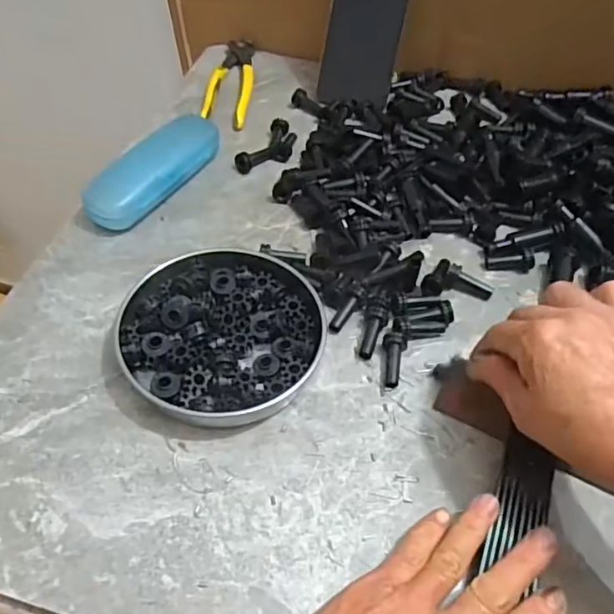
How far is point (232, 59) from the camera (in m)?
0.612
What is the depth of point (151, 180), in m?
0.489
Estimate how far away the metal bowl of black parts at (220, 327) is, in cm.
40.2
